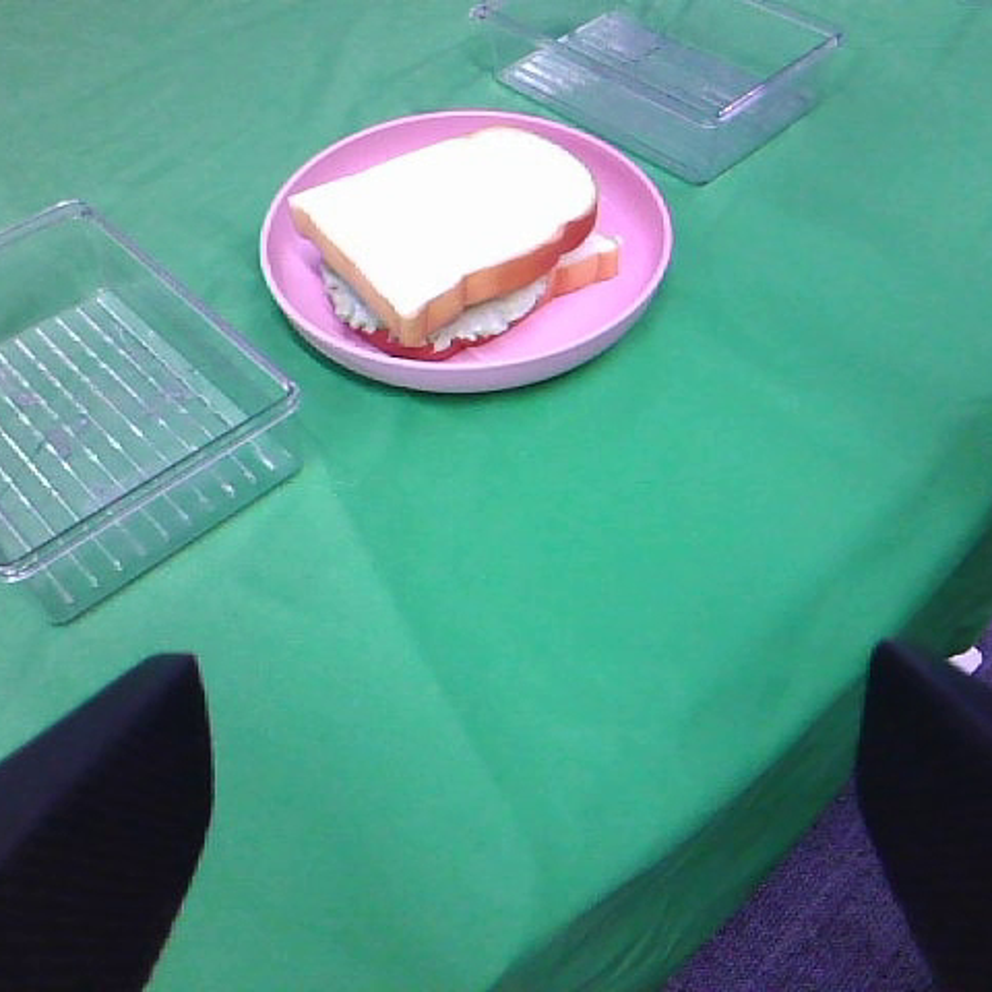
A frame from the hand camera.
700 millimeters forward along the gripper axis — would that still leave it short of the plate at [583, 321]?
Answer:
no
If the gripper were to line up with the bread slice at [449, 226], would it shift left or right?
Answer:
left
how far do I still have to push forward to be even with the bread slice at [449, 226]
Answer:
401 millimeters
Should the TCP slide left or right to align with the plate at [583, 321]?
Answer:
right
